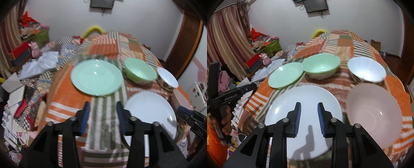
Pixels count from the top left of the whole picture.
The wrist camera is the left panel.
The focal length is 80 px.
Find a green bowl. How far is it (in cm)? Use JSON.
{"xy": [140, 71], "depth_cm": 33.3}
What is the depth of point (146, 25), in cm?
118.8
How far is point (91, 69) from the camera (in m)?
0.310
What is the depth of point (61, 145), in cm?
11.5
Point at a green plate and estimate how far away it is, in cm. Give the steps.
Pixel: (96, 77)
Edges: (70, 74), (122, 81)
Size in pixels = sqrt((122 - 70)^2 + (81 - 74)^2) = 52 px
True size ≈ 18.3 cm
Depth = focal length * true size / size in pixels = 80 * 18.3 / 52 = 28.2 cm
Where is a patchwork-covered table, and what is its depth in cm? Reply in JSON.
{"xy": [72, 98], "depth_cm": 21.2}
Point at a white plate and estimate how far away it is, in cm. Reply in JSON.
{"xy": [150, 109], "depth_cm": 20.1}
